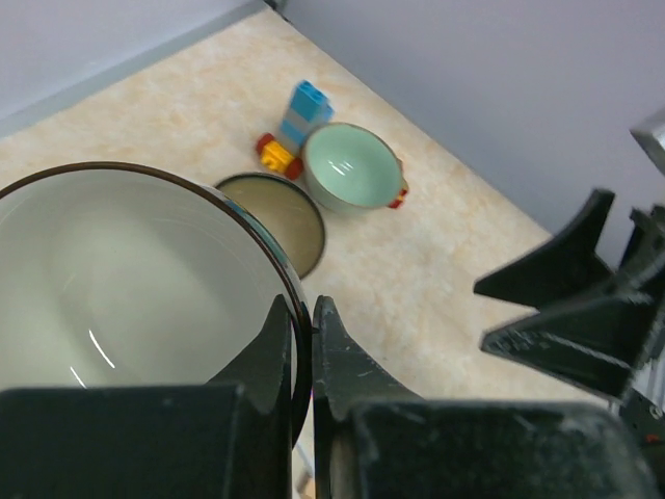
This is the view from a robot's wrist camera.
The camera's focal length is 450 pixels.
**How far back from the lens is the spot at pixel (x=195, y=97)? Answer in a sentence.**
In this image, the depth of the spot at pixel (x=195, y=97) is roughly 21.8 in.

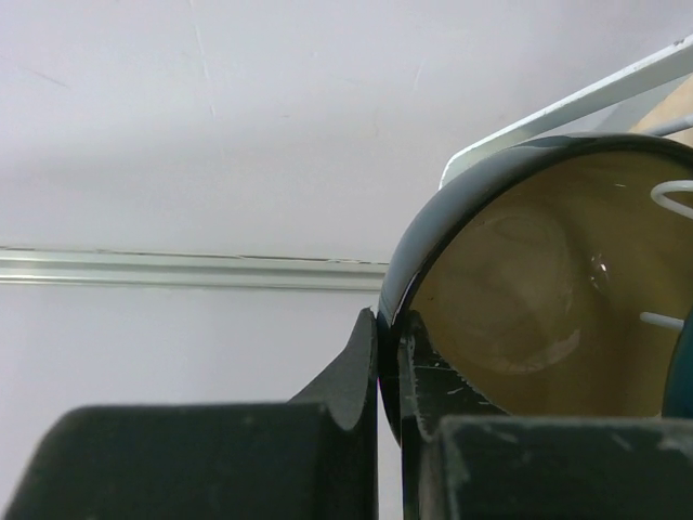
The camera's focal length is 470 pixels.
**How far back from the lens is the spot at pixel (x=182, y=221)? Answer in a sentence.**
In this image, the depth of the spot at pixel (x=182, y=221) is roughly 17.7 in.

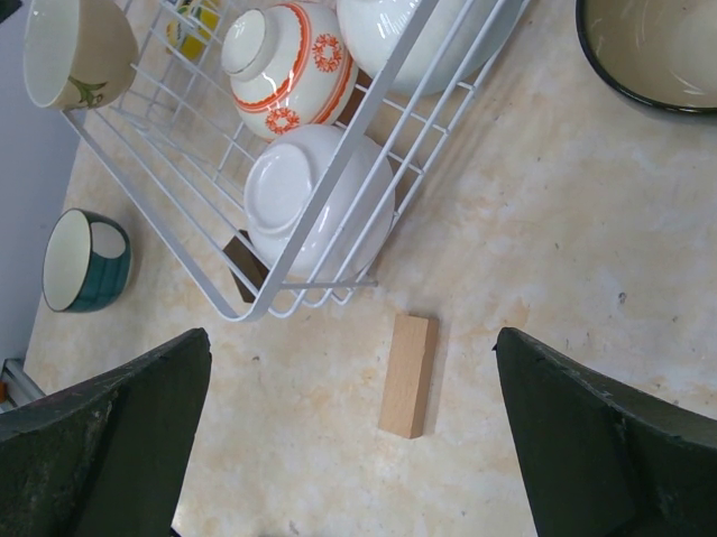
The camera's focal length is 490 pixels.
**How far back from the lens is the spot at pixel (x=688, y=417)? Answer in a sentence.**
In this image, the depth of the spot at pixel (x=688, y=417) is roughly 3.2 in.

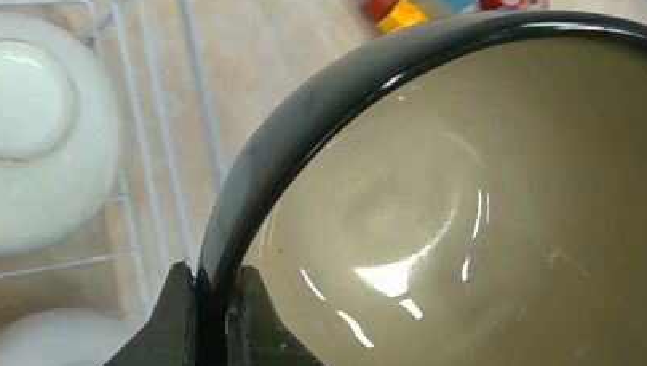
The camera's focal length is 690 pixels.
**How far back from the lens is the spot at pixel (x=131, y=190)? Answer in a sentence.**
In this image, the depth of the spot at pixel (x=131, y=190) is roughly 14.8 in.

